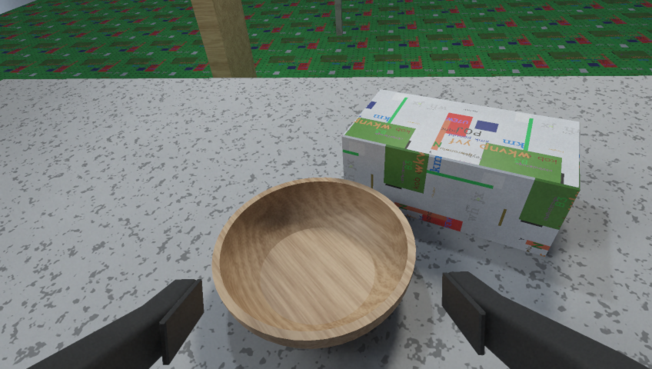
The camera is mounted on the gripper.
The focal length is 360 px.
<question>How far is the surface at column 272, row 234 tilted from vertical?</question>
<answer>Around 55 deg.</answer>
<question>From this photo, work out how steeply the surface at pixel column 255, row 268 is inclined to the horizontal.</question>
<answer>Around 32 deg.</answer>
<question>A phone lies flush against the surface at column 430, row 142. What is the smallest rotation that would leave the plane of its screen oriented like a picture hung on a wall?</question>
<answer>Around 90 deg.</answer>
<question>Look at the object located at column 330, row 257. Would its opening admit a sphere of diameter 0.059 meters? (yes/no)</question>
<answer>Yes.</answer>
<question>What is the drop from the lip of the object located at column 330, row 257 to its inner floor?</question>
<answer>Around 0.023 meters.</answer>
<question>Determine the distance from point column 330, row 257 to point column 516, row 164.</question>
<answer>Around 0.103 meters.</answer>
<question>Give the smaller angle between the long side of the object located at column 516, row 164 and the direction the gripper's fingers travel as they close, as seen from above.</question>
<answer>Around 29 deg.</answer>
